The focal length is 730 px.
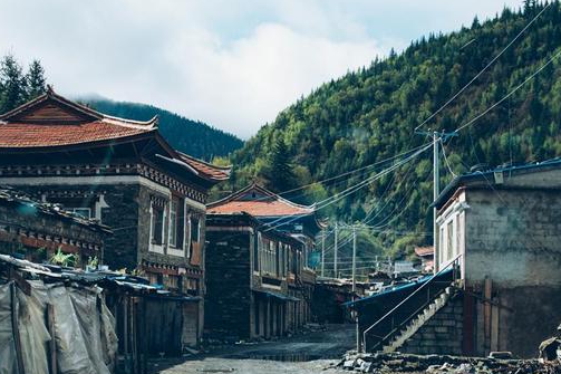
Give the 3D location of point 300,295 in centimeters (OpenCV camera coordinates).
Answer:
(126, 683, 4516)

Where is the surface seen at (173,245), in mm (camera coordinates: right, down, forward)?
(-4049, 2214, 27283)

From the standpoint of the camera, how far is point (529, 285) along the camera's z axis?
21544 millimetres

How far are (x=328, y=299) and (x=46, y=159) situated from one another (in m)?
29.6

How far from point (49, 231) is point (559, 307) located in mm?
14730

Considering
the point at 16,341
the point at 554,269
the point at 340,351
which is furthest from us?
the point at 340,351

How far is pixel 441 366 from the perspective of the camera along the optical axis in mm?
19342

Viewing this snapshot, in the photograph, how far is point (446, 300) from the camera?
22.0 metres

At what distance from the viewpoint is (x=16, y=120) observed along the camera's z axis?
27198 mm

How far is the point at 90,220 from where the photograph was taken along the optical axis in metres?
21.6

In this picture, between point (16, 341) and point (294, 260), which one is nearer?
point (16, 341)

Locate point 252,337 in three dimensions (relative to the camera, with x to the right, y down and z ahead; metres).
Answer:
(-1.29, 6.96, 32.90)

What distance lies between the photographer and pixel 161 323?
22.7m

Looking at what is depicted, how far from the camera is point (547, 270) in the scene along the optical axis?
2149cm

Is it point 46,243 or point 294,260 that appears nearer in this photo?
point 46,243

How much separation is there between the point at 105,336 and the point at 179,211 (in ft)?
45.8

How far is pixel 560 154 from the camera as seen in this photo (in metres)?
72.7

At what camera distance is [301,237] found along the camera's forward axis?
45.3 m

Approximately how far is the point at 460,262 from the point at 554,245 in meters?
2.79

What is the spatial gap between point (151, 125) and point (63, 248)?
5.99m

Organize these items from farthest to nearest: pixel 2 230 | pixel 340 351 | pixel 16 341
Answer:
pixel 340 351
pixel 2 230
pixel 16 341

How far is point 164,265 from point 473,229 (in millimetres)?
10960
